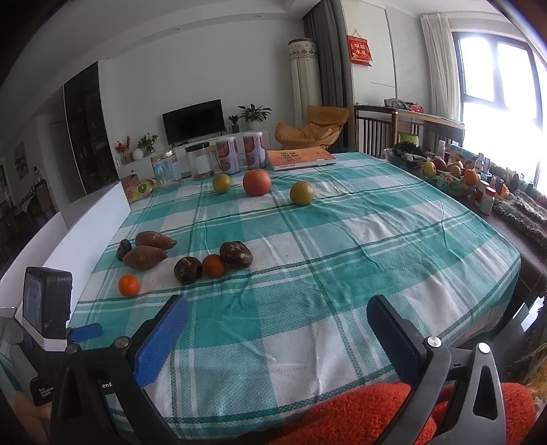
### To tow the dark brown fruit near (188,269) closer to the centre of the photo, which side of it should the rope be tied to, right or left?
right

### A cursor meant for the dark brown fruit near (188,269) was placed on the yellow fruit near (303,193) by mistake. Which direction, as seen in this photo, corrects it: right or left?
left

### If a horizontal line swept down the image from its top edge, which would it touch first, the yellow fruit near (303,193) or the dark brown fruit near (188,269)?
the yellow fruit

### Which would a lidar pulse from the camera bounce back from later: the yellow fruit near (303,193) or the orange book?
the orange book

